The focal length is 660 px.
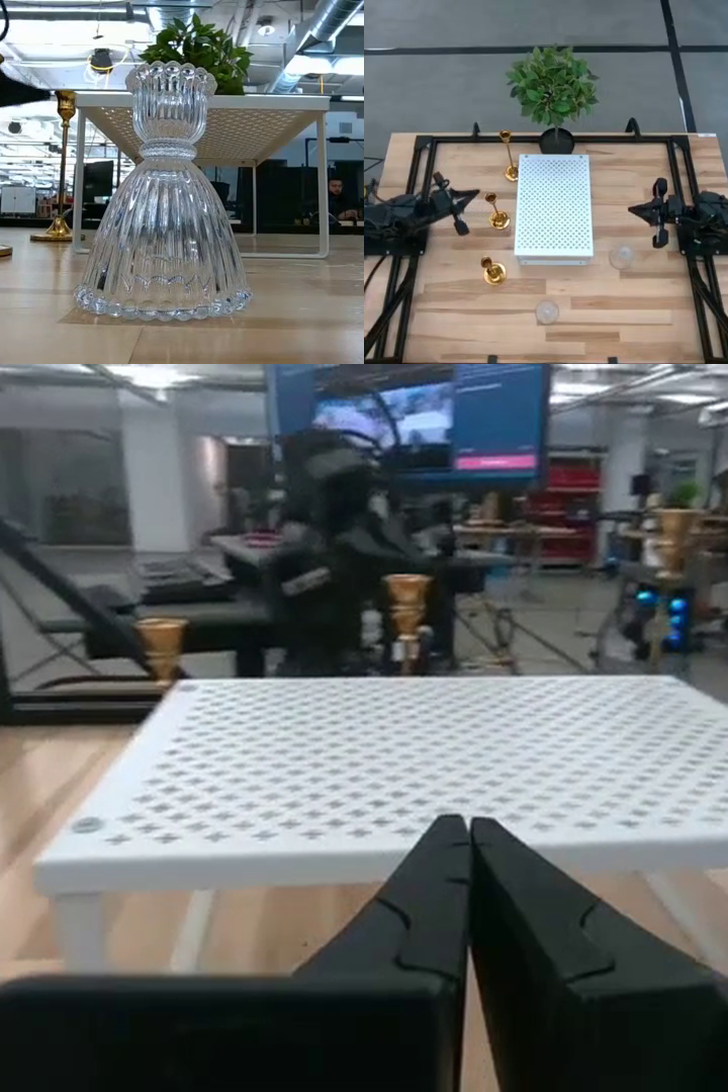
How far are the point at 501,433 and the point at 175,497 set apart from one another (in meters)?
3.732

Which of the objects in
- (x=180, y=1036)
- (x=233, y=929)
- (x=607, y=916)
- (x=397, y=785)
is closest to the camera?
(x=180, y=1036)

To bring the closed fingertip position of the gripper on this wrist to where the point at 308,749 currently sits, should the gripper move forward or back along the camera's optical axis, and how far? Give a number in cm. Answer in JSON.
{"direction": "forward", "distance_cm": 18.2}

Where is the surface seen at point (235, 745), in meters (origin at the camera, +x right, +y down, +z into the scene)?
(-0.057, 0.008, 0.296)

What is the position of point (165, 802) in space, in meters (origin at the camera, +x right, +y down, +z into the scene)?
(-0.071, 0.027, 0.241)

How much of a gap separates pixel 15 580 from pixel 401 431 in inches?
27.14

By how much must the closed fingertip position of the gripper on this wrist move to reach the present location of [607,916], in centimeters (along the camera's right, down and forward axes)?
(0.8, 0.1, -4.1)

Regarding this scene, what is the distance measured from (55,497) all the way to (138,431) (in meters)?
0.702

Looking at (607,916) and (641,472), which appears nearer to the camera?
(607,916)

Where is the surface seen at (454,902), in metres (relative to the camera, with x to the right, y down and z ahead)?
(0.010, 0.019, 0.072)

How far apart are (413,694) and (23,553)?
51.4cm

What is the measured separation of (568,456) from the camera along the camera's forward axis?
4473mm

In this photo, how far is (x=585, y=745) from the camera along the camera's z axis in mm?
292

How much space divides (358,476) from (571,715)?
334 millimetres

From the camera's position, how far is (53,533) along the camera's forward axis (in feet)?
14.366

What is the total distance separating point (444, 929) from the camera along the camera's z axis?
0.217ft

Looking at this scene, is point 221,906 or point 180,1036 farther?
point 221,906

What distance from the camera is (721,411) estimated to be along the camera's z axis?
4.248 m

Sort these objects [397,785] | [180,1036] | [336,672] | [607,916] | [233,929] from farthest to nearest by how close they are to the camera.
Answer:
[336,672]
[233,929]
[397,785]
[607,916]
[180,1036]

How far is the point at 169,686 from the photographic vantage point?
0.485 metres

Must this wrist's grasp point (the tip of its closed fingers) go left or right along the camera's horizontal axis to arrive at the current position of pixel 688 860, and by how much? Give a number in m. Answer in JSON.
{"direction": "right", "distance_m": 0.090}

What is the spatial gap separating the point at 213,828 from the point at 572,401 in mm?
4917

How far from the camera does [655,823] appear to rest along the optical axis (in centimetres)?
21.8

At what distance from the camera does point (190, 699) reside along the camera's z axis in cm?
35.3

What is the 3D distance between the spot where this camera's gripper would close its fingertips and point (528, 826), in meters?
0.117

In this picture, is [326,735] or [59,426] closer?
[326,735]

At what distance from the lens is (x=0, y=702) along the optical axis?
0.734 m
